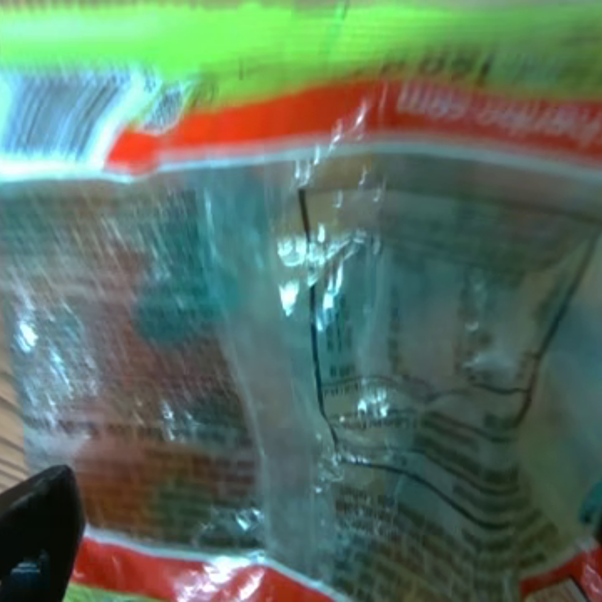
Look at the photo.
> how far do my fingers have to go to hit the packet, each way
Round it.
right 0 cm, then up 5 cm, then forward 2 cm
